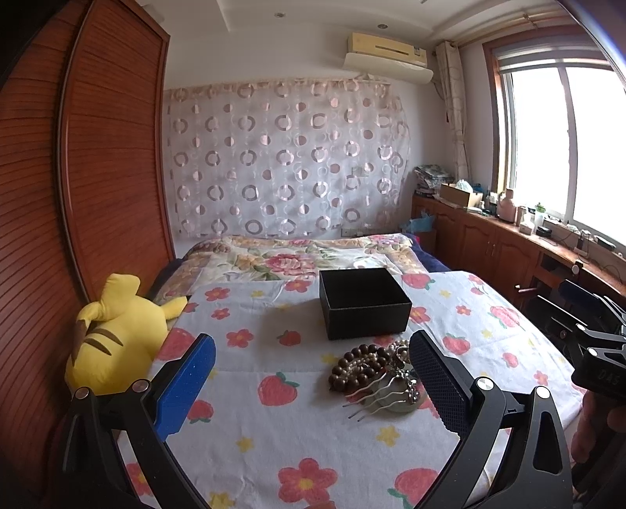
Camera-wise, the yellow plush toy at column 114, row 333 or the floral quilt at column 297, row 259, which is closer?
The yellow plush toy is in front.
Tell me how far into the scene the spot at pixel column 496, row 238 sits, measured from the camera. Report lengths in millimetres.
It's roughly 1250 mm from the lens.
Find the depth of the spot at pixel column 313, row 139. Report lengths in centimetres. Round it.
Approximately 193 cm.
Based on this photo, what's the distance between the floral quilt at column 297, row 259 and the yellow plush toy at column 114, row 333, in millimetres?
Best guess: 999 mm.
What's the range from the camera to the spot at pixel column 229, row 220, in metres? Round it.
About 2.13 m from the camera.
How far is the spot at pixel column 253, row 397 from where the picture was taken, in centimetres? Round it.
It's about 25 cm away.
